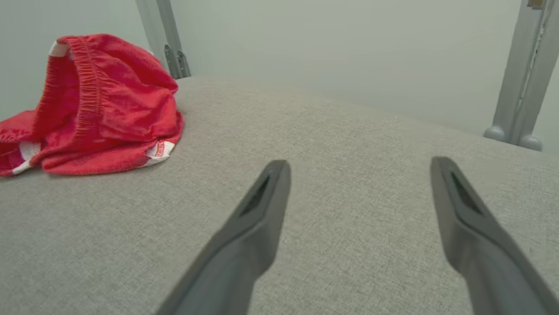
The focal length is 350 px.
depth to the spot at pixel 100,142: 40 centimeters
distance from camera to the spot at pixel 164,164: 39 centimeters
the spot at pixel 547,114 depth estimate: 55 centimeters
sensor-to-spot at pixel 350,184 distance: 32 centimeters
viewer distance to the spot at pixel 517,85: 57 centimeters
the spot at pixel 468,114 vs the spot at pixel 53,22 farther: the spot at pixel 53,22
